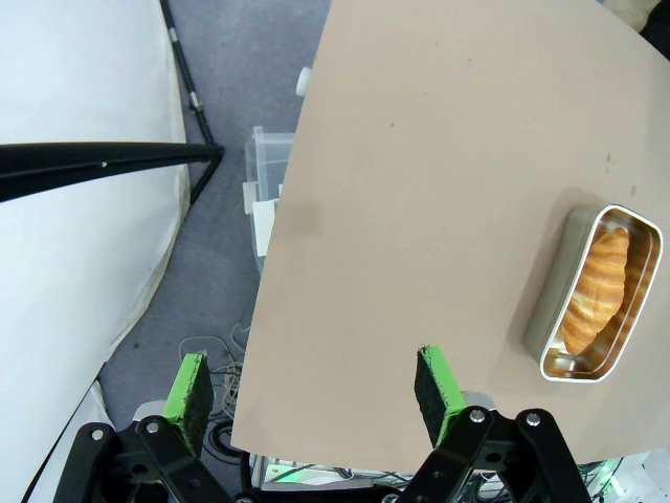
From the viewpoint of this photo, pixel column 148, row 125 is 85.8 centimeters away.
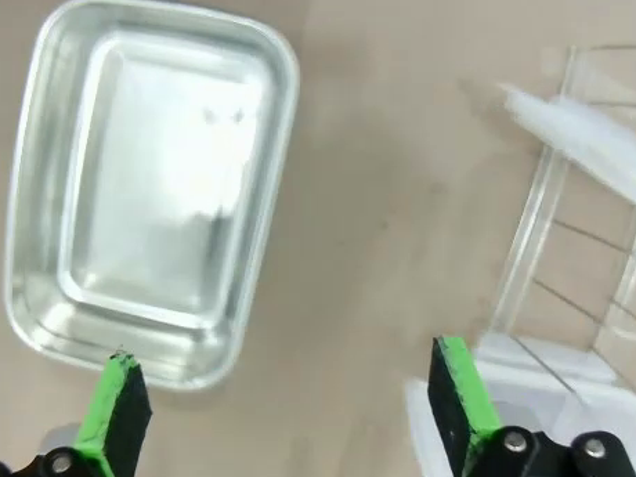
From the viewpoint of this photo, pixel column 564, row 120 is 28.5 centimeters away.
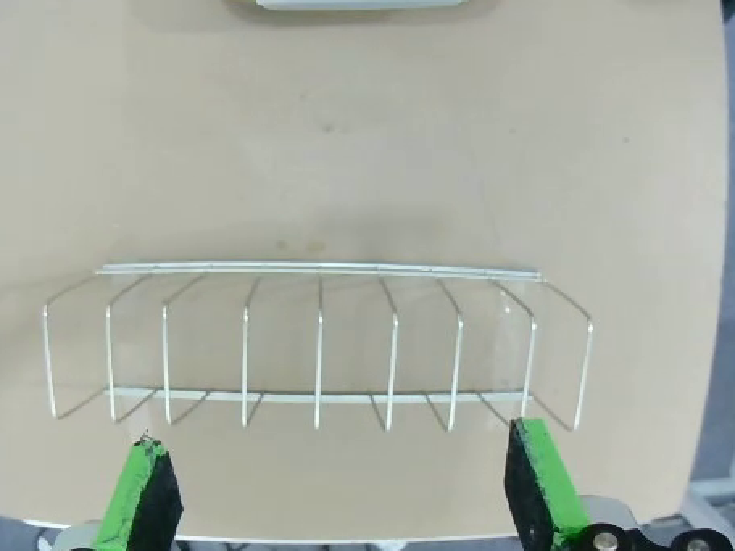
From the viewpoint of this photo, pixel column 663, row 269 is 39.7 centimeters away.
